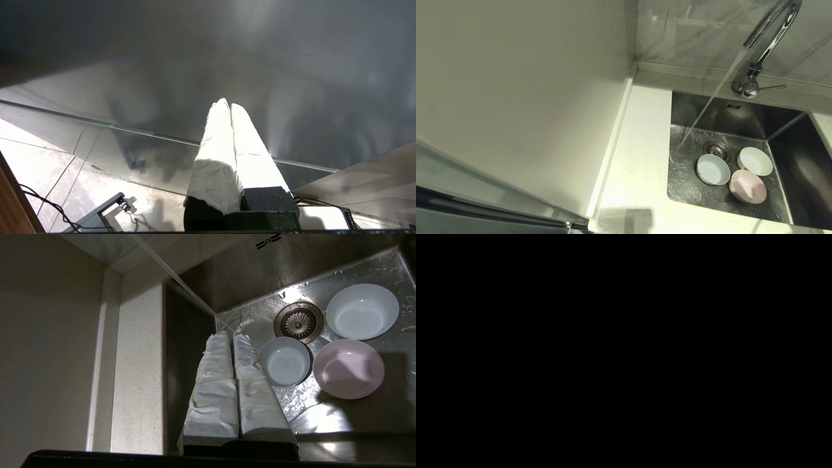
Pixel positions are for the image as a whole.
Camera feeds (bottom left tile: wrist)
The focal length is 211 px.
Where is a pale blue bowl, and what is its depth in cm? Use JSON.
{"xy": [285, 360], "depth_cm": 51.1}
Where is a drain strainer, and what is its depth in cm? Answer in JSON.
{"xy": [299, 322], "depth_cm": 51.9}
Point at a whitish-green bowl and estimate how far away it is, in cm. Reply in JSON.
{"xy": [362, 312], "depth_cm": 44.6}
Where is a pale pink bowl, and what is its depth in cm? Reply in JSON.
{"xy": [349, 369], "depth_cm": 42.8}
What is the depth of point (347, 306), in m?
0.459
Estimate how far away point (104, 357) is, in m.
0.508
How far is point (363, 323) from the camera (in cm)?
44.1
